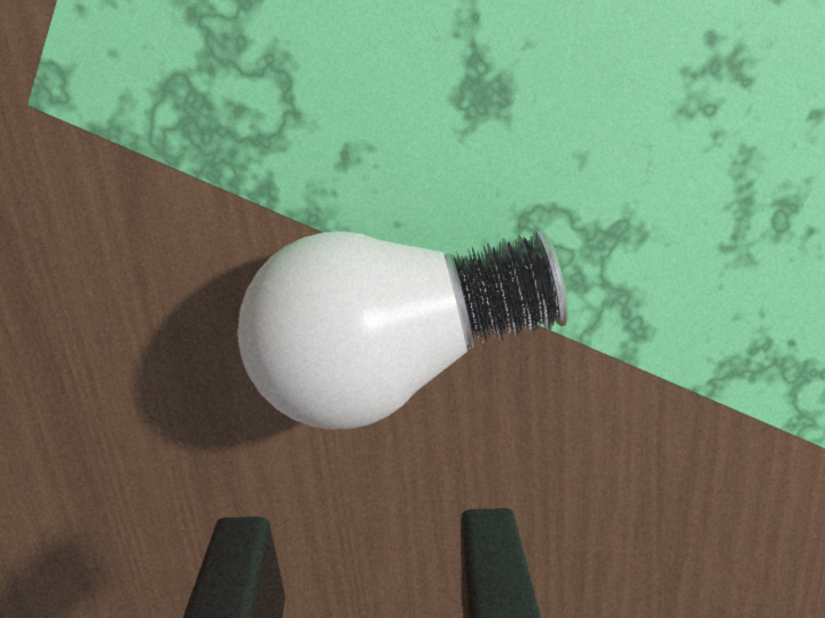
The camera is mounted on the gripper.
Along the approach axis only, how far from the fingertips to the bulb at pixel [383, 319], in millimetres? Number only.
63
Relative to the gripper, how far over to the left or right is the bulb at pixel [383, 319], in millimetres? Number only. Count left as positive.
-1
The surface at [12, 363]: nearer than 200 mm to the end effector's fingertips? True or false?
true
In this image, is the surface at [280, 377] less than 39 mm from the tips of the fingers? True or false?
false
